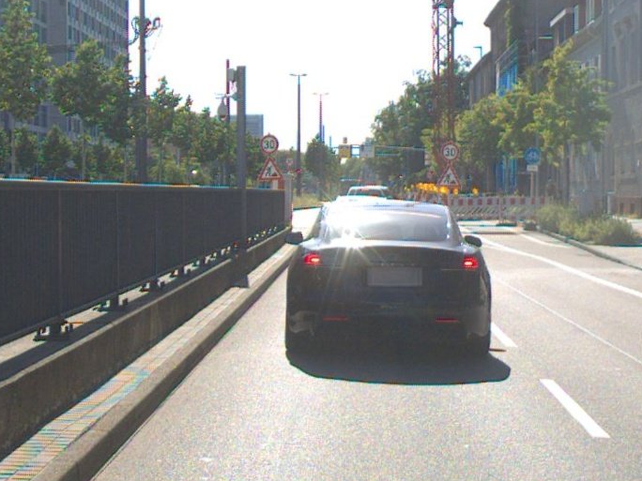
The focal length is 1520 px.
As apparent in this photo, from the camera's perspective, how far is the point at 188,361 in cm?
1244

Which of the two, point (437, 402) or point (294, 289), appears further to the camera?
point (294, 289)

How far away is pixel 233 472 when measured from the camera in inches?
328

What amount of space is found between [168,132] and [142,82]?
10214 millimetres

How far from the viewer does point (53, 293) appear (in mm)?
10021

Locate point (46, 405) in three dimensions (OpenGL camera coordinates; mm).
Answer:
(-1566, -895, -8782)

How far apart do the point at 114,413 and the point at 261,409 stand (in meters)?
1.63

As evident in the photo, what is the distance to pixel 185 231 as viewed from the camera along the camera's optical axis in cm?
1751

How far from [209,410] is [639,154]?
52.2 metres

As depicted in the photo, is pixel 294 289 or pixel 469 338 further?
pixel 294 289

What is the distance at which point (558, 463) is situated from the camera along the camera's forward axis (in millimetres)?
8744

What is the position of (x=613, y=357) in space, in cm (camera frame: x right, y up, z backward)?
(285, -109, -1468)

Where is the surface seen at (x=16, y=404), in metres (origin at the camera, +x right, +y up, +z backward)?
(-1.59, -0.82, -8.04)

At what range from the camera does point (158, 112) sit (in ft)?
230

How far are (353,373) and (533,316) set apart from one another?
23.3 feet

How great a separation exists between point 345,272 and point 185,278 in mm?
3758

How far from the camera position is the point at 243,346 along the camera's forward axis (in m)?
15.0

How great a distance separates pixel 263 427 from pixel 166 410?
3.23 feet

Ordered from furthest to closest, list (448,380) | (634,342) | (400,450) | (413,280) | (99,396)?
1. (634,342)
2. (413,280)
3. (448,380)
4. (99,396)
5. (400,450)

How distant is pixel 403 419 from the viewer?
1037cm

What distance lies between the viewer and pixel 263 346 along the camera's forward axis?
15.1 meters

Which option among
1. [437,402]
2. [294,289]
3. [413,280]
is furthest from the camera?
[294,289]

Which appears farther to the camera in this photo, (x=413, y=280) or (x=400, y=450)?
(x=413, y=280)
